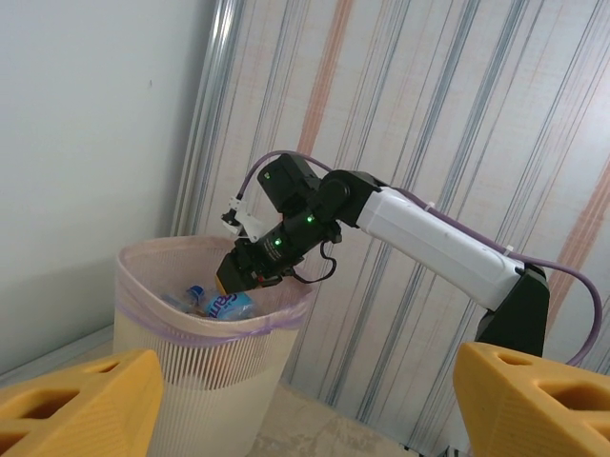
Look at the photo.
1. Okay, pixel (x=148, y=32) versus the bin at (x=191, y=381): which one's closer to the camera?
the bin at (x=191, y=381)
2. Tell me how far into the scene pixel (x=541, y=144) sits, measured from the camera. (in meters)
Somewhere near 0.622 m.
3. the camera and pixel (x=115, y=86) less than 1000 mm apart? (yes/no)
yes
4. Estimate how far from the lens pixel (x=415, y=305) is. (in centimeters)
That's 73.8 cm.
